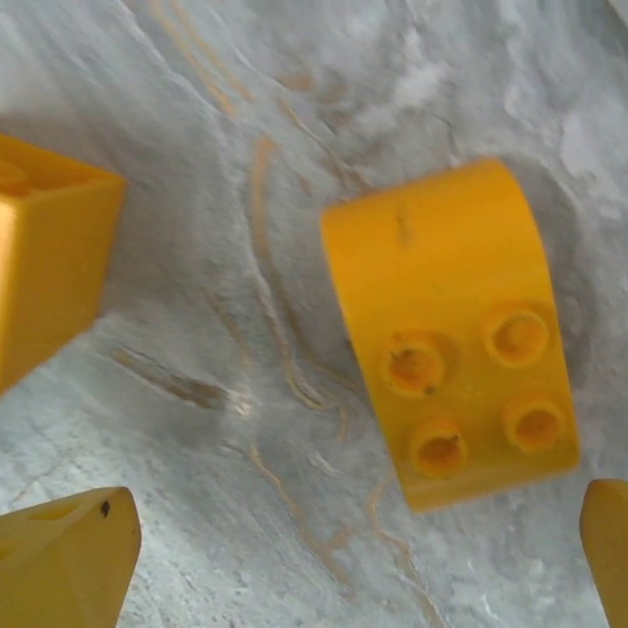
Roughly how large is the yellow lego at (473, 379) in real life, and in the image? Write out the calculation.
Actual span ≈ 5.7 cm
Edges: (413, 183), (506, 487)
Apparent span = √((506 - 413)² + (487 - 183)²) = 318 px
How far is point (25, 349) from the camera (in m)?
0.072
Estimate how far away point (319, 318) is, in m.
0.098
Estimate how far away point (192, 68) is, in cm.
8.3
